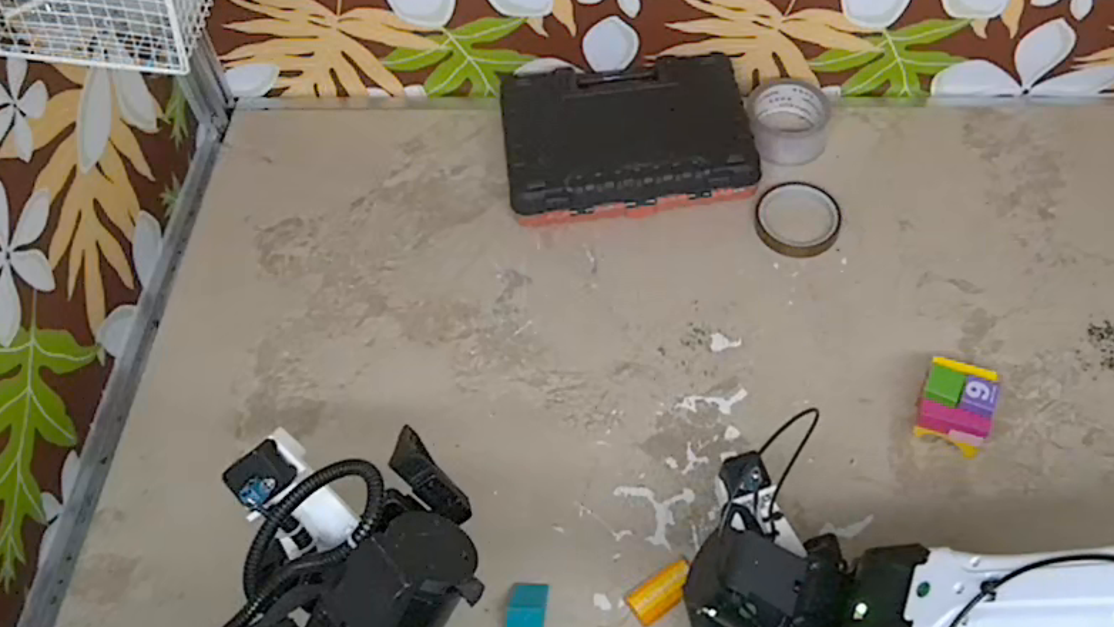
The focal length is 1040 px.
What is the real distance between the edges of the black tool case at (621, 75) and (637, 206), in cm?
18.6
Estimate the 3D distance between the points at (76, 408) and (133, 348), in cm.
9.6
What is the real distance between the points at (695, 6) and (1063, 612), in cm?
78.4
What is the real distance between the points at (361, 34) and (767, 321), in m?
0.563
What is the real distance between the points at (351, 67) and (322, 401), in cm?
42.7
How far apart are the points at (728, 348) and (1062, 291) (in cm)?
35.4
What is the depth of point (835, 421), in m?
0.975
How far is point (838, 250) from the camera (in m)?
1.098
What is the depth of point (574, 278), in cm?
107.3
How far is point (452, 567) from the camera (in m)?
0.594
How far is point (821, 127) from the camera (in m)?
1.166
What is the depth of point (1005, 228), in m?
1.120
